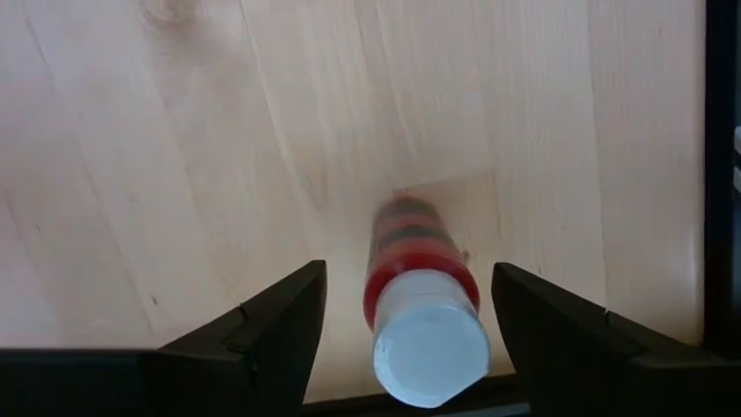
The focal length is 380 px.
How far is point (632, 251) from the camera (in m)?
0.180
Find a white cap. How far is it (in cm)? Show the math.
Location: (431, 346)
Endpoints: (374, 362), (475, 312)
Apparent span = sqrt((475 - 374)^2 + (362 - 312)^2) = 113 px
True span ≈ 2.5 cm
Depth = focal length * true span / apparent span = 380 * 2.5 / 113 = 8.4 cm
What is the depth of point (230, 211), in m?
0.180
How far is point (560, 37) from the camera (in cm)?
15.8
